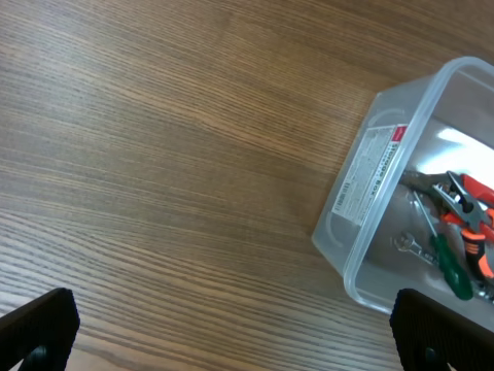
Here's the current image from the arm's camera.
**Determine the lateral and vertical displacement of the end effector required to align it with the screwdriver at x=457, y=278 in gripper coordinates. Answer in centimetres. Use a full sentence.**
In the end effector's frame, pointing the fingers straight at the screwdriver at x=457, y=278 calls for a shift of 22.2 centimetres to the right and 15.8 centimetres down.

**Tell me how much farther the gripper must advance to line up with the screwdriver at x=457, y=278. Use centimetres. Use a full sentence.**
In the pointing direction, the distance still to close between the jaws and the screwdriver at x=457, y=278 is 18.9 centimetres.

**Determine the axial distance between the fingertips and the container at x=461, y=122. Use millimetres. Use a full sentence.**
The approach-axis offset between the TCP and the container at x=461, y=122 is 258 millimetres.

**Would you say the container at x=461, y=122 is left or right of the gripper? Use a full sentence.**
In this image, the container at x=461, y=122 sits on the gripper's right.

